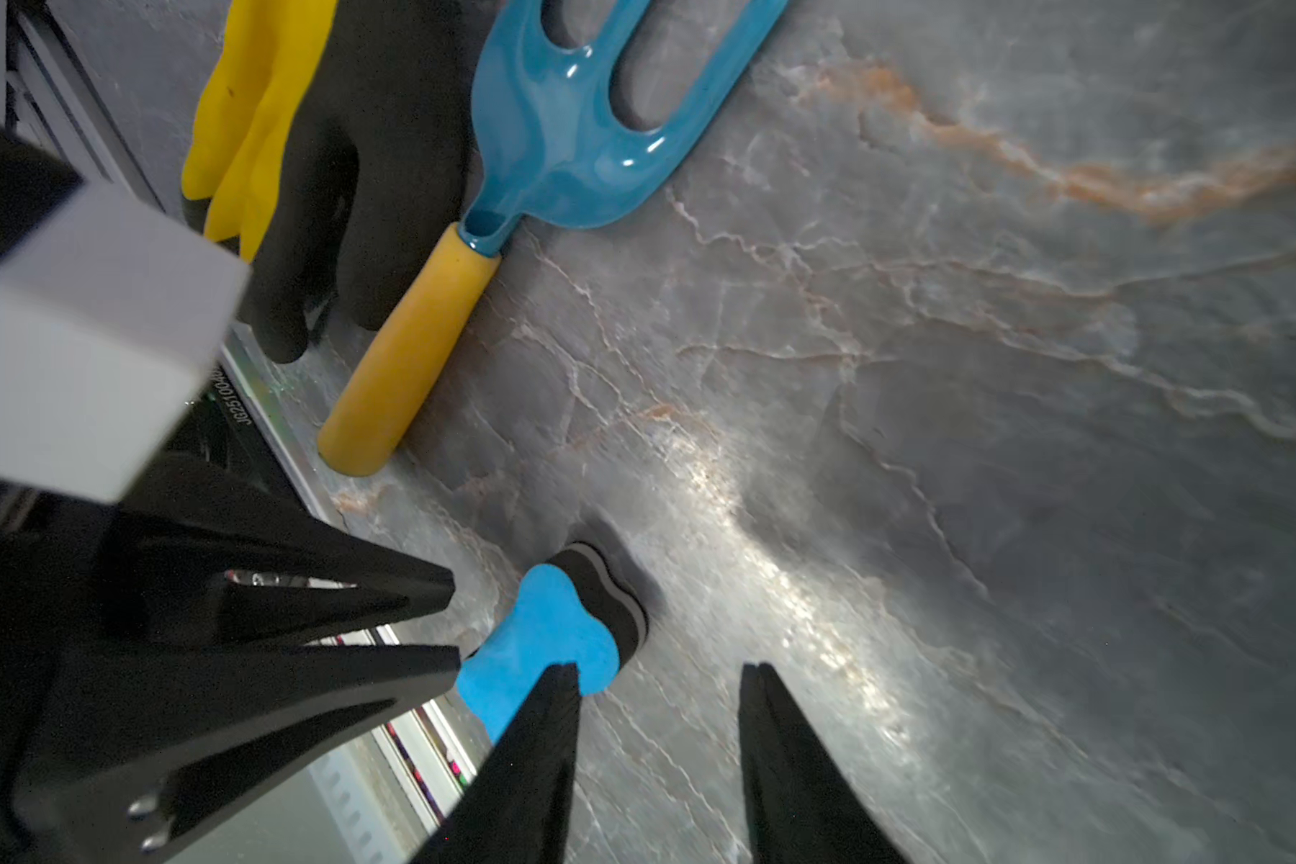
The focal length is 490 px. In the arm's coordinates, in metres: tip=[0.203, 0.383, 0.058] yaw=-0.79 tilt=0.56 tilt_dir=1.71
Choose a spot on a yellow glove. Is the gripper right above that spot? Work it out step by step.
Yellow glove: pixel (273, 119)
Spot straight below the gripper: (732, 589)
Gap right in the image ≈ -0.153 m
Gap up in the image ≈ 0.132 m
Image right, in the arm's axes = (cos(yaw), sin(yaw)) = (cos(-0.79), sin(-0.79)) = (0.704, -0.710)
Image up, in the arm's axes = (-sin(yaw), cos(yaw)) = (0.710, 0.704)
Move = gap right · image right + gap up · image up = -0.153 · (0.704, -0.710) + 0.132 · (0.710, 0.704) = (-0.014, 0.202) m
Target = tip + move = (0.203, 0.383) + (-0.014, 0.202) = (0.189, 0.585) m
Length of the move = √((-0.014)² + 0.202²) = 0.202 m
Lined up (within 0.02 m)? 0.202 ≥ 0.02, so no
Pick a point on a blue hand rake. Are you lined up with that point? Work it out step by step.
Blue hand rake: pixel (557, 150)
Spot straight below the gripper: (732, 589)
Gap right in the image ≈ -0.051 m
Gap up in the image ≈ 0.114 m
Image right, in the arm's axes = (cos(yaw), sin(yaw)) = (cos(-0.79), sin(-0.79)) = (0.704, -0.710)
Image up, in the arm's axes = (-sin(yaw), cos(yaw)) = (0.710, 0.704)
Move = gap right · image right + gap up · image up = -0.051 · (0.704, -0.710) + 0.114 · (0.710, 0.704) = (0.045, 0.116) m
Target = tip + move = (0.203, 0.383) + (0.045, 0.116) = (0.248, 0.499) m
Length of the move = √(0.045² + 0.116²) = 0.124 m
Lined up (within 0.02 m)? 0.124 ≥ 0.02, so no
